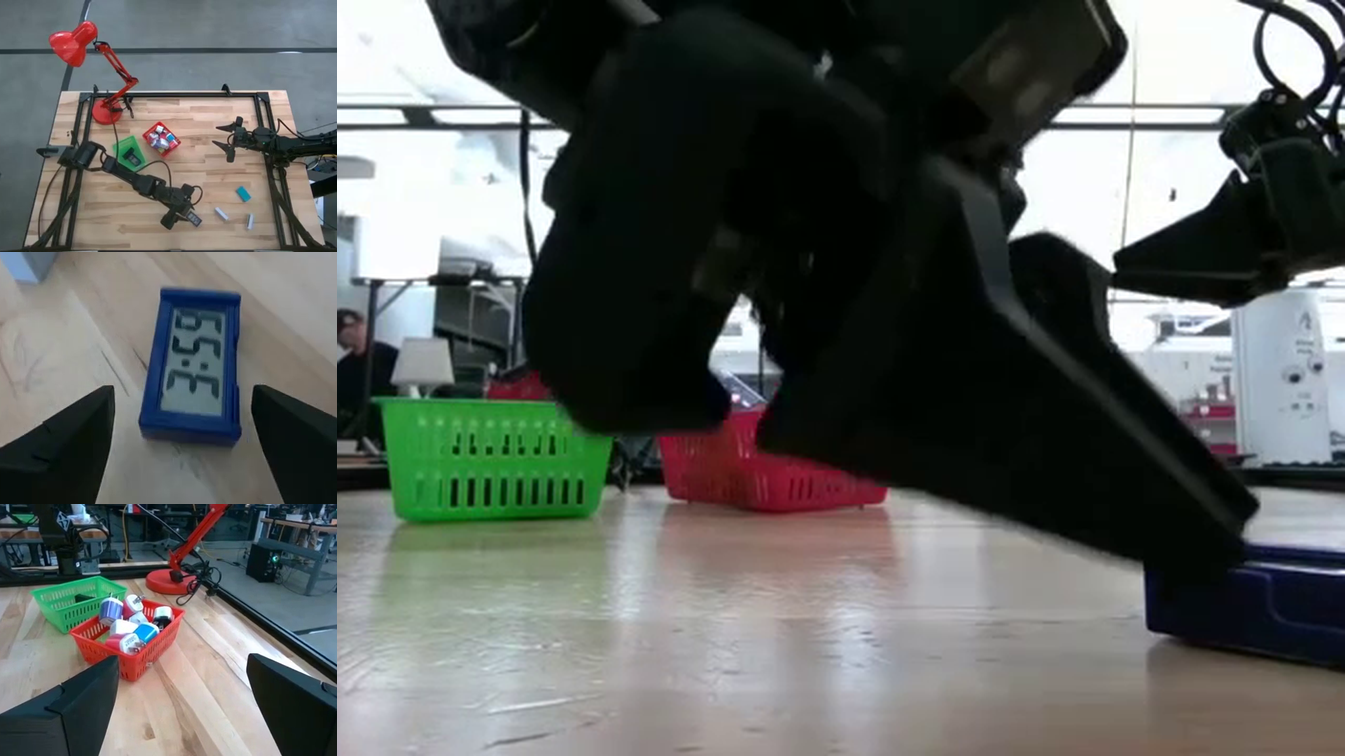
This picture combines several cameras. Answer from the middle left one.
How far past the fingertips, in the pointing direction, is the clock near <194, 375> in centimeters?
0.9 centimetres

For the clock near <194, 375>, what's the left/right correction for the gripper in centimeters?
right 0.4 centimetres

